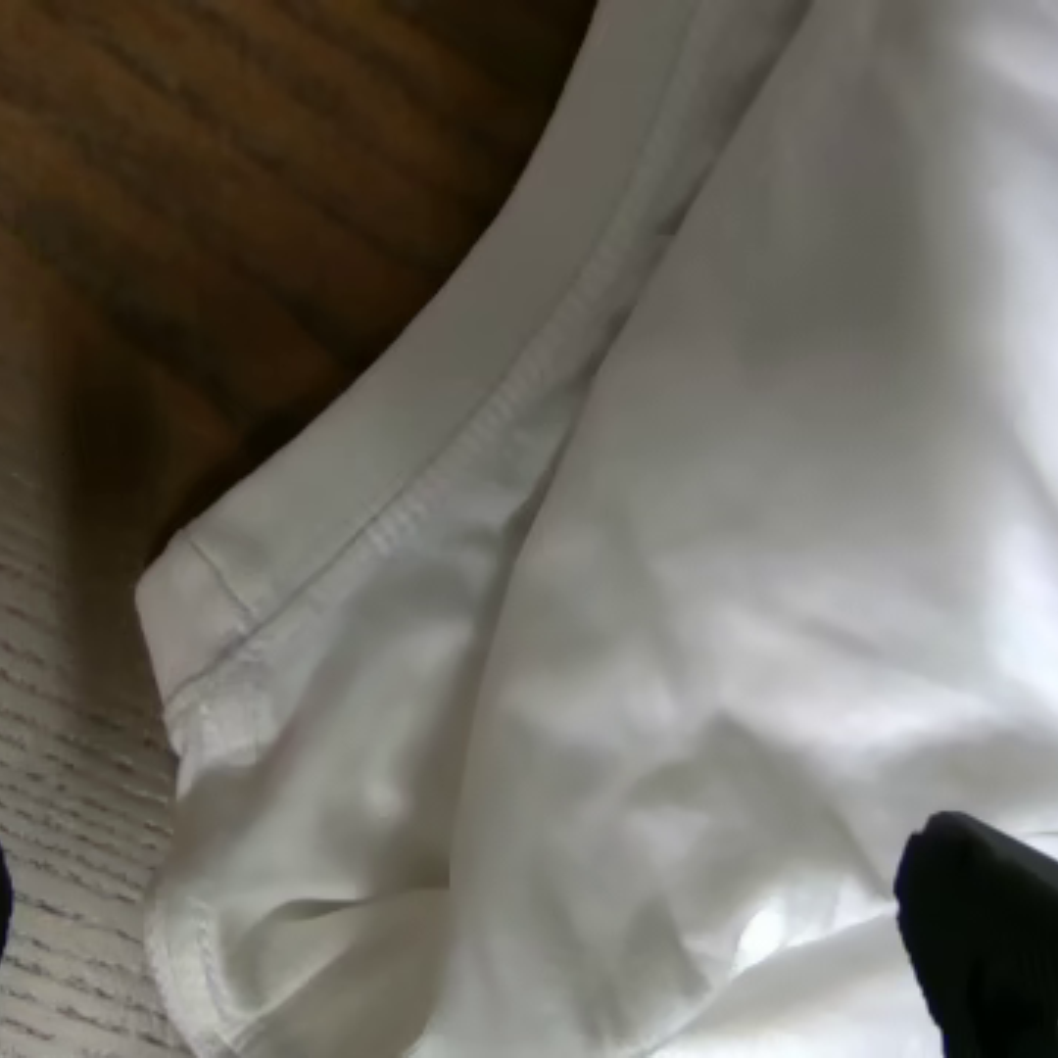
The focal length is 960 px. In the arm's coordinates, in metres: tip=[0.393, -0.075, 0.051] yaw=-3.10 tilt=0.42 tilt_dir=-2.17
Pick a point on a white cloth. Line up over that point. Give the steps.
White cloth: at (824, 518)
Where the gripper would land: (355, 697)
Error right in the picture ≈ 0.078 m
Error up in the picture ≈ 0.028 m
Picture right, in the arm's axes = (cos(yaw), sin(yaw)) = (cos(-3.10), sin(-3.10)) = (-0.999, -0.042)
Picture up, in the arm's axes = (-sin(yaw), cos(yaw)) = (0.042, -0.999)
Move = error right × picture right + error up × picture up = 0.078 × (-0.999, -0.042) + 0.028 × (0.042, -0.999) = (-0.077, -0.031) m
Goal = tip + move = (0.393, -0.075) + (-0.077, -0.031) = (0.316, -0.106) m
Length of the move = √((-0.077)² + (-0.031)²) = 0.083 m
Lined up already (within 0.02 m)? 0.083 ≥ 0.02, so no
